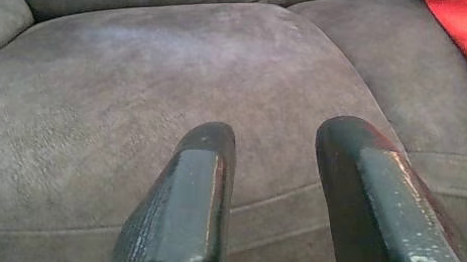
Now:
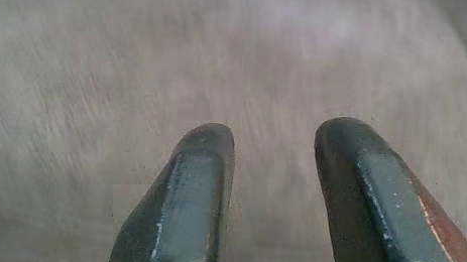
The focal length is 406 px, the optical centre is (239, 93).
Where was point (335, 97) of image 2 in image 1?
[231, 95]
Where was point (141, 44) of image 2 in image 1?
[81, 97]
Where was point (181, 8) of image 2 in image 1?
[107, 68]
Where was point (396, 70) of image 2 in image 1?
[276, 68]
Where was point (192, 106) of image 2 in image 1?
[125, 125]
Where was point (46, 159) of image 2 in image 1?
[24, 186]
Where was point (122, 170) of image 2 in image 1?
[82, 180]
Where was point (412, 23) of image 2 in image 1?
[289, 39]
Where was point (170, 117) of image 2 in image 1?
[111, 136]
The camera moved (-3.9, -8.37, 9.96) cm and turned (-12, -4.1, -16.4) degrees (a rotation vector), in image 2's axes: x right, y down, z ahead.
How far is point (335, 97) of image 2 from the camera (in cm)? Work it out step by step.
Match in image 1: (231, 95)
Lens distortion: small
Without the rotation = (231, 95) rotated by (12, 4.1, 16.4) degrees = (272, 12)
Parallax in y = 12 - 97 = -85 px
Pixels from centre = 12 - 93 = -81 px
Depth = (focal length * move down - pixels from centre * move ahead) / parallax = (406 * (-8.37) - (-81) * 9.96) / (-85) = (-3398.22 - (-806.76)) / (-85) = -2591.46 / (-85) = 30.5 cm
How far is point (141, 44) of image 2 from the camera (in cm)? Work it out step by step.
Match in image 1: (81, 97)
Lens distortion: small
Without the rotation = (81, 97) rotated by (12, 4.1, 16.4) degrees = (126, -29)
Parallax in y = -29 - 44 = -73 px
Pixels from centre = -29 - 93 = -122 px
Depth = (focal length * move down - pixels from centre * move ahead) / parallax = (406 * (-8.37) - (-122) * 9.96) / (-73) = (-3398.22 - (-1215.12)) / (-73) = -2183.1 / (-73) = 29.9 cm
